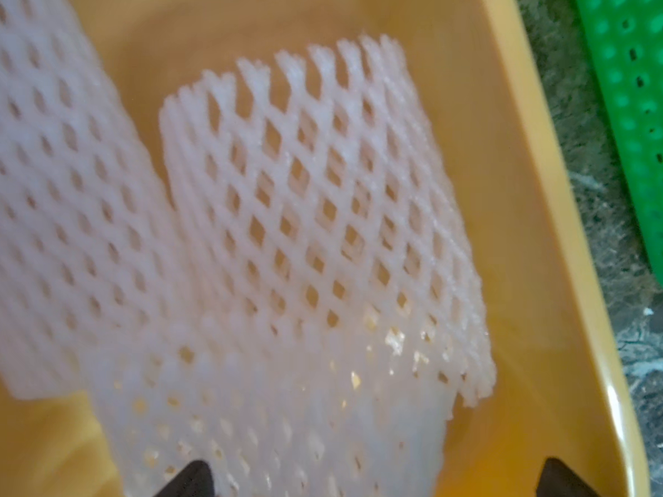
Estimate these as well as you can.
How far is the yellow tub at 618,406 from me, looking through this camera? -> 2.8 in
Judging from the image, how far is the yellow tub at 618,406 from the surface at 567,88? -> 4.2 in
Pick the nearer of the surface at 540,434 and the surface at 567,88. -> the surface at 540,434
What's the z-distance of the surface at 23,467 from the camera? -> 4.6 in
